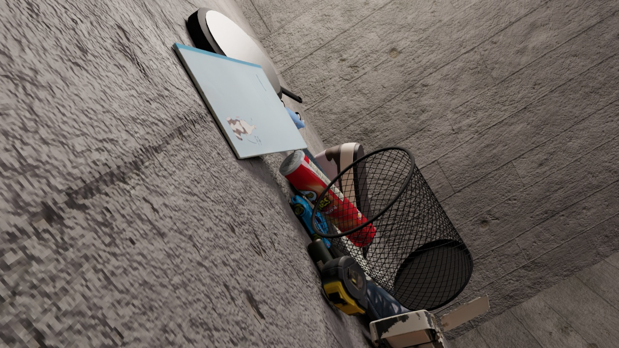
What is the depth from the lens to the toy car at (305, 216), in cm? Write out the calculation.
Opposite edges: (295, 195), (330, 246)
True size across the view ≈ 10.5 cm
Apparent size = √((330 − 295)² + (246 − 195)²) = 62 px
Focal length ≈ 440 px
Distance from the camera = focal length × true size ÷ apparent size = 440 × 10.5 ÷ 62 = 74.5 cm
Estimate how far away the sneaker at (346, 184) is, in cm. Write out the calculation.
Opposite edges: (356, 142), (364, 215)
True size across the view ≈ 17.0 cm
Apparent size = √((364 − 356)² + (215 − 142)²) = 73 px
Distance from the camera = focal length × true size ÷ apparent size = 440 × 17.0 ÷ 73 = 102.5 cm
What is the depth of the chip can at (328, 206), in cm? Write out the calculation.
Opposite edges: (286, 157), (371, 242)
True size across the view ≈ 21.0 cm
Apparent size = √((371 − 286)² + (242 − 157)²) = 120 px
Distance from the camera = focal length × true size ÷ apparent size = 440 × 21.0 ÷ 120 = 77.0 cm
